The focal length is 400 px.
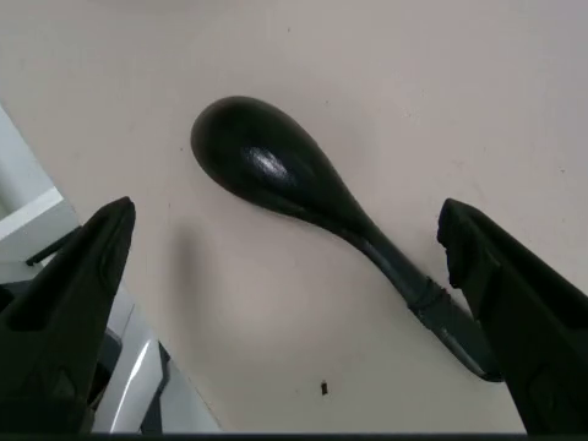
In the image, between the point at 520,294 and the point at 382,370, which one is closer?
the point at 520,294

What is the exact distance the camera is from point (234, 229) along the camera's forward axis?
17.0 cm

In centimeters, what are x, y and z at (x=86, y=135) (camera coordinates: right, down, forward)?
(-8.8, -3.6, 16.2)

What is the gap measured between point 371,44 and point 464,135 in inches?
2.39

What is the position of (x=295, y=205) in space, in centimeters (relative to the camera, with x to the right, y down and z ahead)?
(0.0, -0.5, 15.1)

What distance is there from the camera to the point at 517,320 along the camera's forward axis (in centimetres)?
9.1

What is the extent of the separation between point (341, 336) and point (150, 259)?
0.288 feet

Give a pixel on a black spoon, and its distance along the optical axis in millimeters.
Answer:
(273, 162), 150 millimeters

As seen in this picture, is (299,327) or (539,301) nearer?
(539,301)

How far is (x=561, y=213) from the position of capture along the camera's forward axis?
19.8 centimetres

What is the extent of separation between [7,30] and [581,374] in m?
0.221

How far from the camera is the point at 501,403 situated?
0.184m

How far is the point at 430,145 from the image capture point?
0.621ft

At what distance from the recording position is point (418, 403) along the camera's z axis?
6.99 inches

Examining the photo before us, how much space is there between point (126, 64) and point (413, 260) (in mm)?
153

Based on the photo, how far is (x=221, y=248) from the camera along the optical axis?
16.8cm

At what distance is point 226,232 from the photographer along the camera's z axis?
0.169 m
